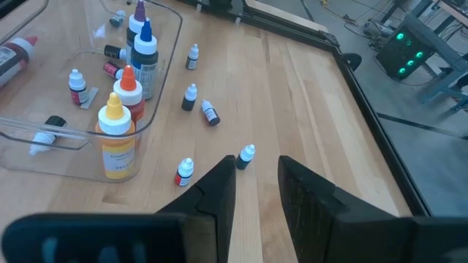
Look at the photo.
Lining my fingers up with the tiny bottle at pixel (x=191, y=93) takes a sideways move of 7.5 cm left.
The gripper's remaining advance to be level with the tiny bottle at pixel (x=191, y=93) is 25.7 cm.
